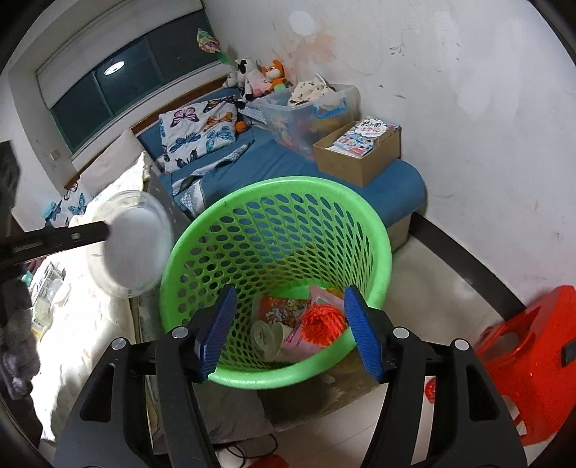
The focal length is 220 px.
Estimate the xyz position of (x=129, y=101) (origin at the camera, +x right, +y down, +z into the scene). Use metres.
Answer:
(-1.736, -1.417, 1.601)

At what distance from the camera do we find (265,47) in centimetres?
106.1

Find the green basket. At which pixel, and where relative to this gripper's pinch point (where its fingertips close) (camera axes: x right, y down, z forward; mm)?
(378, 230), offset (87, -38, 79)

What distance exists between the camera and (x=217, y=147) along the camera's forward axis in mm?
1307

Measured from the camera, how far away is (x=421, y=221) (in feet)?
2.636

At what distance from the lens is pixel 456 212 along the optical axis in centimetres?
61.4

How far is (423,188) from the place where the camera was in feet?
2.208

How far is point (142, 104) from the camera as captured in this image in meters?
1.618

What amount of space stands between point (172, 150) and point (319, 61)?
1132 mm

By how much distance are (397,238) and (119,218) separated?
0.863 meters

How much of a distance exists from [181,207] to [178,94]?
162.0 centimetres

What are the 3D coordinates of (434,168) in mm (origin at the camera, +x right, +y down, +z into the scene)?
(493, -219, 619)

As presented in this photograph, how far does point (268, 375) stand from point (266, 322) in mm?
213

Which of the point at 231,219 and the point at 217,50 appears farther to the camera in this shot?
the point at 217,50

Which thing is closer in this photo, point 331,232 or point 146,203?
point 146,203

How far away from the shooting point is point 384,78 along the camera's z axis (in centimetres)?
57.8

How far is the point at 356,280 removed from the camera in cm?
30.9

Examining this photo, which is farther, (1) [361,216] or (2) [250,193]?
(2) [250,193]
